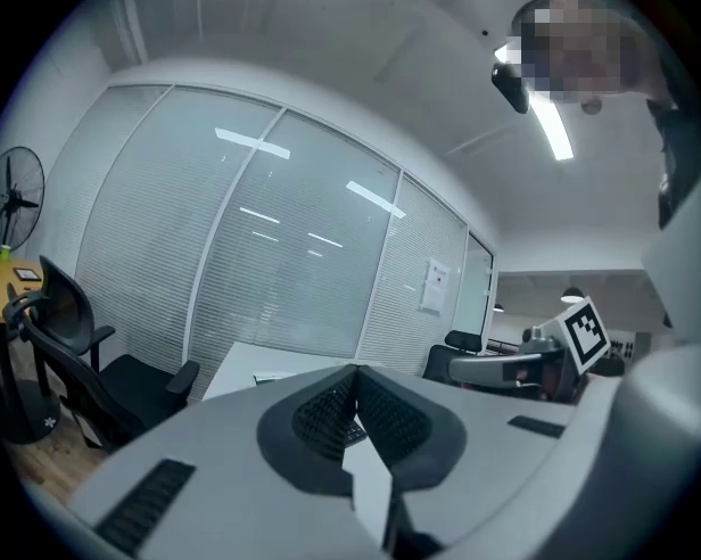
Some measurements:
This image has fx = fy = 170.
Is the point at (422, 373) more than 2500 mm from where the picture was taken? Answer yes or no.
no
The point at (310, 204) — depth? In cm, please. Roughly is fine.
102 cm
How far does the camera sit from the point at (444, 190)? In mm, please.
1584 mm
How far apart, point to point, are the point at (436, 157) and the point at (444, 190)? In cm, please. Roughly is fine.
41 cm
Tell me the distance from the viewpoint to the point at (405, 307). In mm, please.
1322 mm
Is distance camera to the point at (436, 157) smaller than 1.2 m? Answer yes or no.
no
